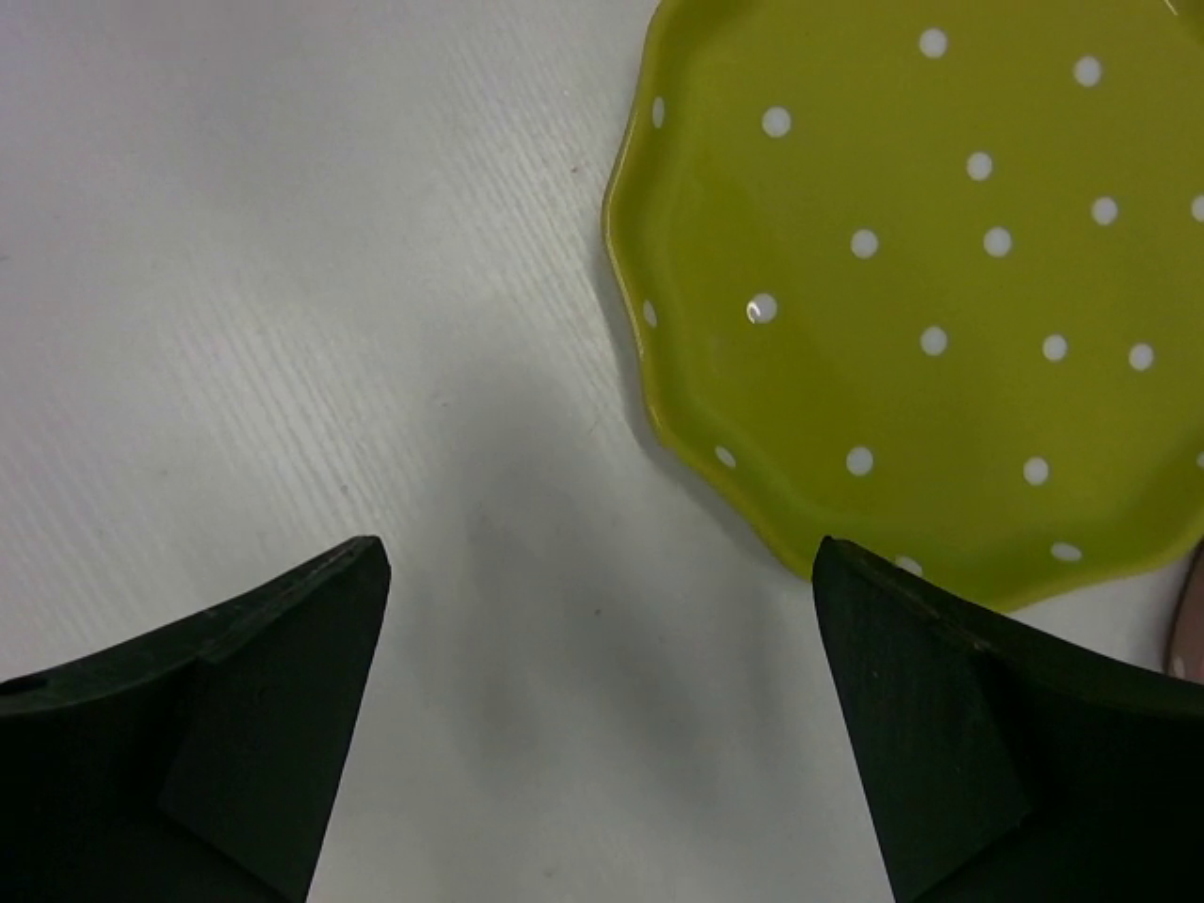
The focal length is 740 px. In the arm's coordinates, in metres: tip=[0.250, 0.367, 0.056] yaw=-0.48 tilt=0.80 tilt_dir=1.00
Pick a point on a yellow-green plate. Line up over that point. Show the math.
Yellow-green plate: pixel (941, 264)
Going straight down, the gripper lands at: (581, 515)
Offset right in the image ≈ 0.095 m
Offset up in the image ≈ 0.066 m
Image right, in the arm's axes = (cos(yaw), sin(yaw)) = (cos(-0.48), sin(-0.48)) = (0.887, -0.462)
Image up, in the arm's axes = (-sin(yaw), cos(yaw)) = (0.462, 0.887)
Move = offset right · image right + offset up · image up = 0.095 · (0.887, -0.462) + 0.066 · (0.462, 0.887) = (0.115, 0.015) m
New position = tip + move = (0.250, 0.367) + (0.115, 0.015) = (0.365, 0.382) m
Distance to move = √(0.115² + 0.015²) = 0.116 m
Lined up before the move (within 0.02 m)? 0.116 ≥ 0.02, so no
